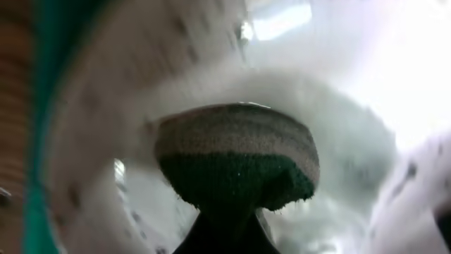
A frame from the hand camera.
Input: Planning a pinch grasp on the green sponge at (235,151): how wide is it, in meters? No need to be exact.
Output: Approximately 0.05 meters.
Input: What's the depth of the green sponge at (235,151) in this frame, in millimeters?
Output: Close to 74 millimeters.
